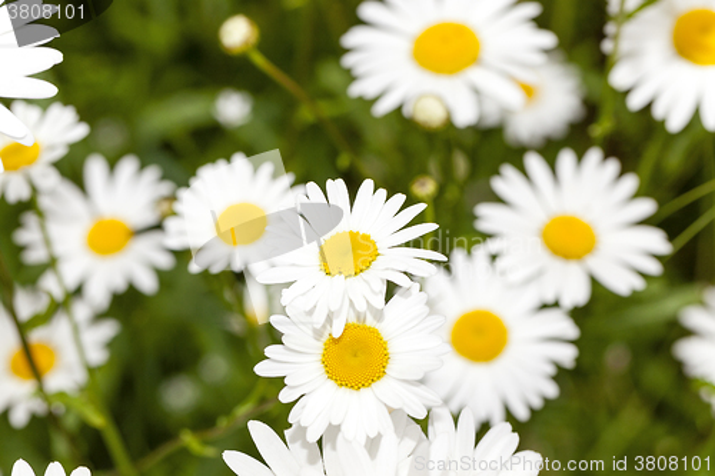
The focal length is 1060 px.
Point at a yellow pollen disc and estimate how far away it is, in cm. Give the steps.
Position in the image: (356, 356)
Edge pixels: (326, 375), (383, 339)
Size in the image = sqrt((383 - 326)^2 + (375 - 339)^2) = 67 px
Actual size: about 1.4 cm
Depth = focal length * actual size / size in the image = 1060 * 1.4 / 67 = 22.1 cm
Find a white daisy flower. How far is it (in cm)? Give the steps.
Position in the image: (572, 227)
Edge pixels: (478, 205), (669, 252)
Size in the image = sqrt((669 - 478)^2 + (252 - 205)^2) = 197 px
Actual size: about 5.7 cm
Depth = focal length * actual size / size in the image = 1060 * 5.7 / 197 = 30.7 cm
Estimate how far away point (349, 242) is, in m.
0.216
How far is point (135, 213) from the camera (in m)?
0.345
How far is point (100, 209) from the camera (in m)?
0.349
